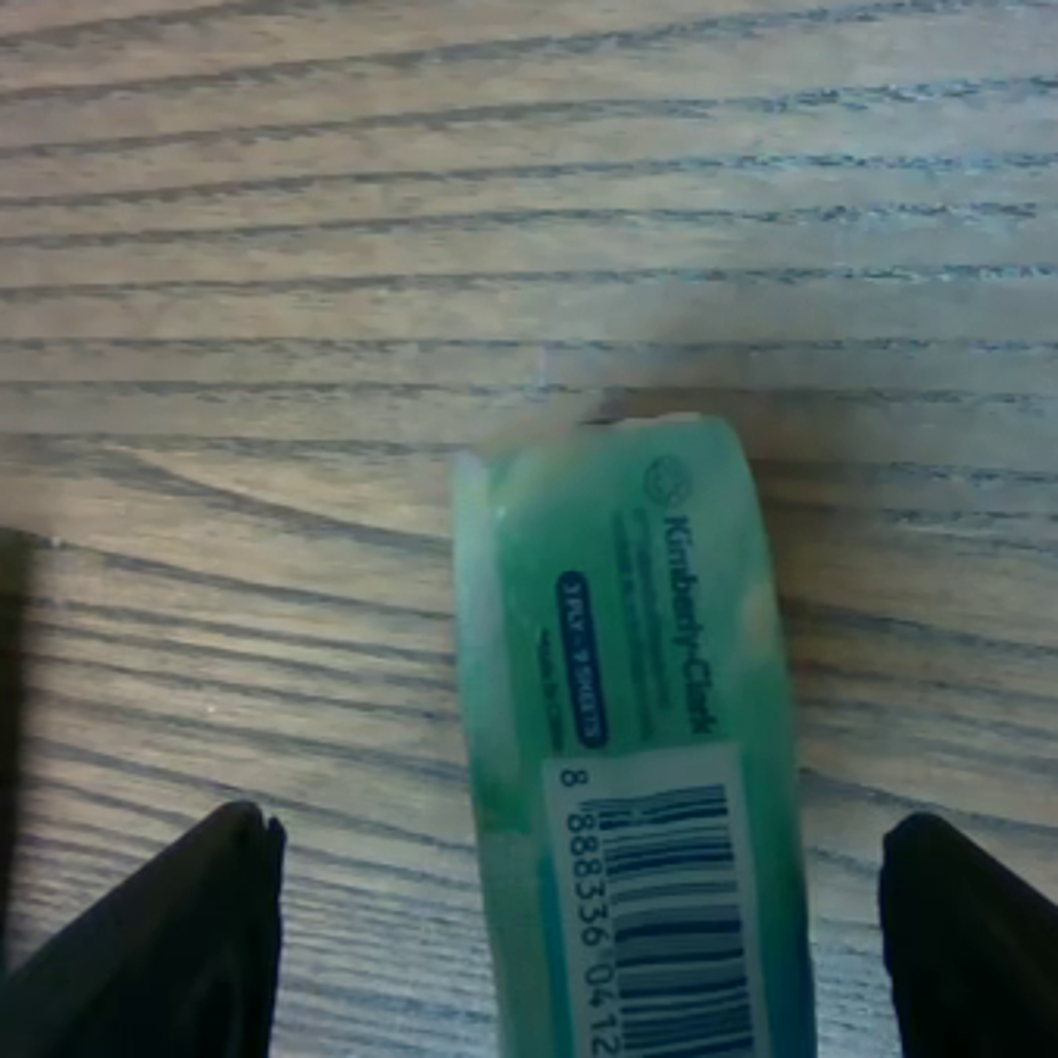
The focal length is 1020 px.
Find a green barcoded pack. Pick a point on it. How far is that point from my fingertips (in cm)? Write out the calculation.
Where the fingertips would meet: at (606, 863), depth ~ 9.5 cm
Green barcoded pack: at (625, 685), depth ~ 8.2 cm
Ahead = object depth - fingertip depth = 8.2 - 9.5 = -1.3 cm
Right of the fingertips ~ 0.2 cm
Down from the fingertips ~ -1.9 cm
Straight-line distance = sqrt(ahead**2 + right**2 + down**2) = sqrt((-1.3)**2 + 0.2**2 + (-1.9)**2) = 2.3 cm
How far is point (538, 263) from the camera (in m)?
0.134
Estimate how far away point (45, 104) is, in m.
0.143
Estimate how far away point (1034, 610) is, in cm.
12.6
